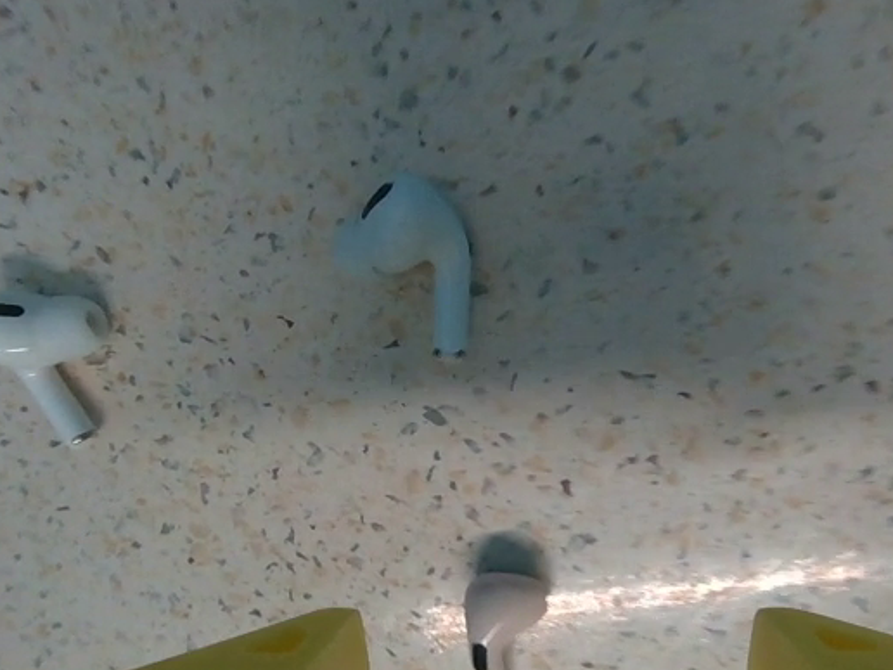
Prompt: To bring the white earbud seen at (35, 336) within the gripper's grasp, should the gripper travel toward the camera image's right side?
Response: No

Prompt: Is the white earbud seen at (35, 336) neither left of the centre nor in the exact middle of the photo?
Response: No

